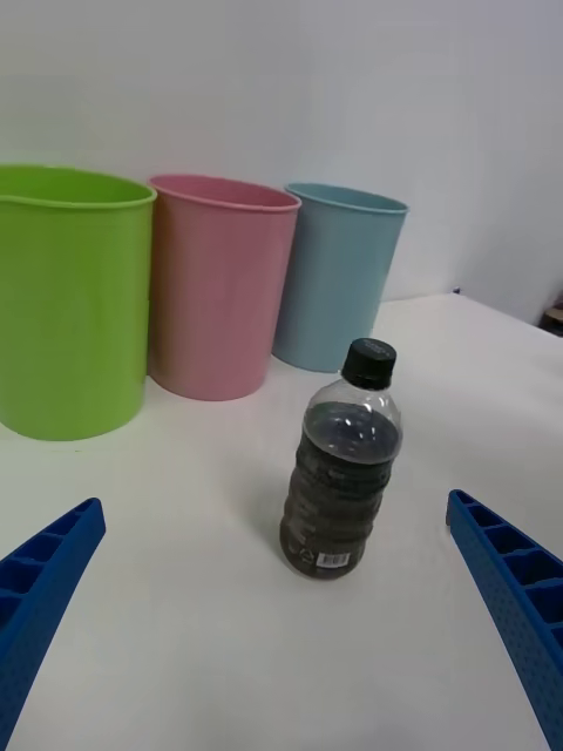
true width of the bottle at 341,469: 7 centimeters.
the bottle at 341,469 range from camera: 30 centimeters.
